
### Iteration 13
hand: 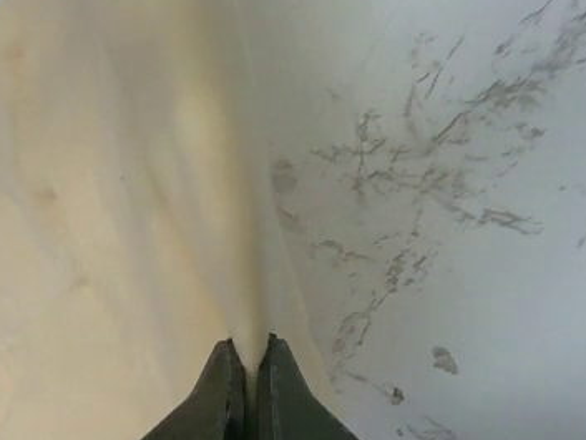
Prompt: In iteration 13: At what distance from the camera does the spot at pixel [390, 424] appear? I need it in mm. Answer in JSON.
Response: {"result_mm": 244}


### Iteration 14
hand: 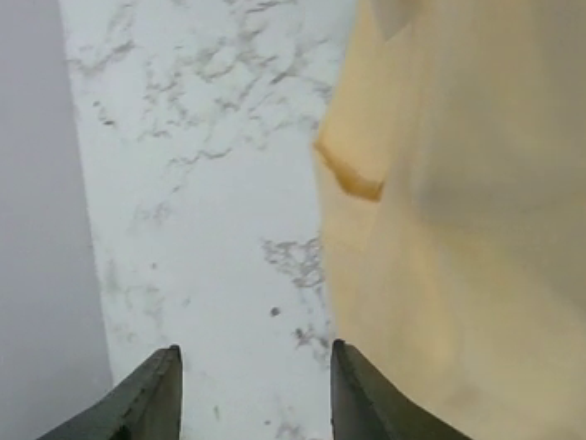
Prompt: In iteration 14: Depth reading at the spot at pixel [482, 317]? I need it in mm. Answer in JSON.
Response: {"result_mm": 223}


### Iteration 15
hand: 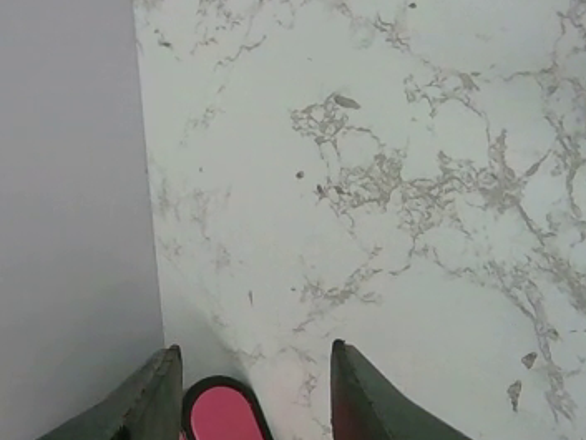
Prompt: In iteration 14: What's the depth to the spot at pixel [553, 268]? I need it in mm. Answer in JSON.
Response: {"result_mm": 197}

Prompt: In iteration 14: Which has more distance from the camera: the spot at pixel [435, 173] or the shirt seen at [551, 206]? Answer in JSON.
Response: {"result": "spot at pixel [435, 173]"}

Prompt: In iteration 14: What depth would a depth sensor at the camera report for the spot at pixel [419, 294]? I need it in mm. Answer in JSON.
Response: {"result_mm": 243}

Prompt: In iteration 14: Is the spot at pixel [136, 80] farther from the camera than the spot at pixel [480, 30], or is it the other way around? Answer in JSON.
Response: {"result": "spot at pixel [136, 80]"}

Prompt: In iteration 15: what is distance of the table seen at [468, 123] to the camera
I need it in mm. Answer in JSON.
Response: {"result_mm": 278}

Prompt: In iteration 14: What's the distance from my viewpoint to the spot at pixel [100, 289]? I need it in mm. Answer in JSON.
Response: {"result_mm": 520}

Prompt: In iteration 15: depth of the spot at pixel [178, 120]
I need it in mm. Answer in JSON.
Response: {"result_mm": 506}

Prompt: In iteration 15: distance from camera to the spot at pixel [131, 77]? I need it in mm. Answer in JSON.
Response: {"result_mm": 549}

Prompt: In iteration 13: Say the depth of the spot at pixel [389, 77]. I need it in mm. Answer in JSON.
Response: {"result_mm": 230}

